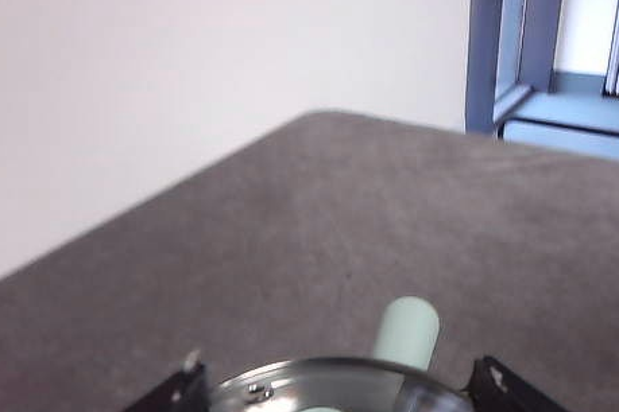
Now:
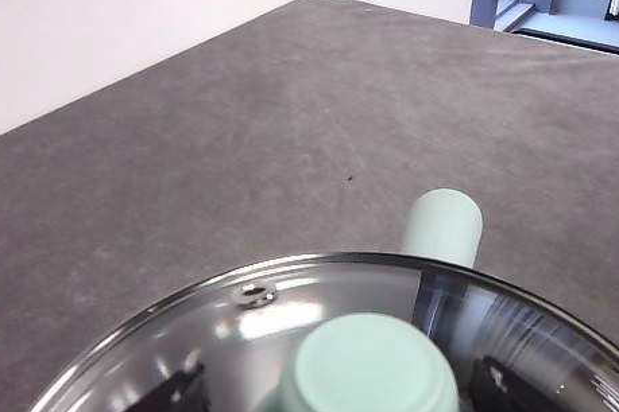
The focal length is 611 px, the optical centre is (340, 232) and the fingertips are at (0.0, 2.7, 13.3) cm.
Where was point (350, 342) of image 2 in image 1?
out of view
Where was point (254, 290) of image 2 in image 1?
[256, 389]
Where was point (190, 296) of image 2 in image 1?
[212, 395]
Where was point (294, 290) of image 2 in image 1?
[285, 387]
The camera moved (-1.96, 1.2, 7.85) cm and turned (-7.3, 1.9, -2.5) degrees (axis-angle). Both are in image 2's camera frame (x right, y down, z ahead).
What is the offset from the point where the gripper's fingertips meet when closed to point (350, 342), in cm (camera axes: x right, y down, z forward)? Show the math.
In image 1: out of view, so can't triangulate
Estimated depth ≈ 11.2 cm
Right of the camera = (x - centre x) × depth / focal length = (350 - 340) × 11.2 / 611 = 0.2 cm
Down from the camera = (y - centre y) × depth / focal length = (342 - 232) × 11.2 / 611 = 2.0 cm
Offset = (right, down, depth) - fingertips = (0.2, 2.0, 11.2) - (0.0, 2.7, 13.3) = (0.2, -0.7, -2.1) cm
Between the fingers? maybe
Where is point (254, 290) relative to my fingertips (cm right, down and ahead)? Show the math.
In image 1: (256, 389)
Lens distortion: small
With the camera's turn undone = (256, 389) rotated by (7.3, -1.9, 2.5) degrees = (232, 305)
Disparity in x = 232 - 254 = -22 px
Pixels from centre = 232 - 340 = -108 px
Depth = (focal length × move right - pixels from centre × move ahead) / disparity = (611 × (-1.96) - (-108) × 7.85) / (-22) = (-1197.56 - (-847.8)) / (-22) = -349.76 / (-22) = 15.9 cm
Right of the camera = (x - centre x) × depth / focal length = (254 - 340) × 15.9 / 611 = -2.2 cm
Down from the camera = (y - centre y) × depth / focal length = (290 - 232) × 15.9 / 611 = 1.5 cm
Offset = (right, down, depth) - fingertips = (-2.2, 1.5, 15.9) - (0.0, 2.7, 13.3) = (-2.2, -1.2, 2.6) cm
Between the fingers? no
